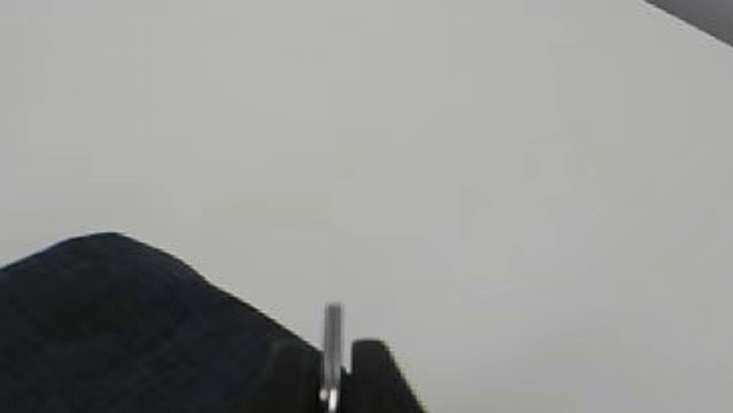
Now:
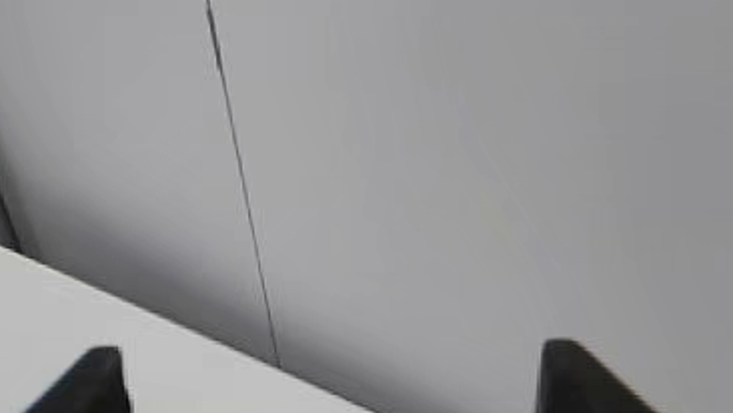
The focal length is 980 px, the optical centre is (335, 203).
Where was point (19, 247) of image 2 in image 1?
out of view
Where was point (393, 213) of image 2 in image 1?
out of view
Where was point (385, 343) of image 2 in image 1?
out of view
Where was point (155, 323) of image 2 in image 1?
out of view
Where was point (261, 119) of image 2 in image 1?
out of view
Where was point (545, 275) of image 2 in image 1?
out of view
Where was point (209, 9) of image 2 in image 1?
out of view
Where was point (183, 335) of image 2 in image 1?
out of view
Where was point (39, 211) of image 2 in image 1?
out of view
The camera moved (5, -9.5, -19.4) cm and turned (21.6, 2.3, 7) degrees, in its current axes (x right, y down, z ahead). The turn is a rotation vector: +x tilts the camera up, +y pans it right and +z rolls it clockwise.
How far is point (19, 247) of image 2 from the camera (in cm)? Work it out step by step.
Match in image 1: out of view, so can't triangulate
Estimated depth ≈ 105.2 cm
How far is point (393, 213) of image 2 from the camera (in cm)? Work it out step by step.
Match in image 1: out of view, so can't triangulate
Estimated depth ≈ 60.2 cm
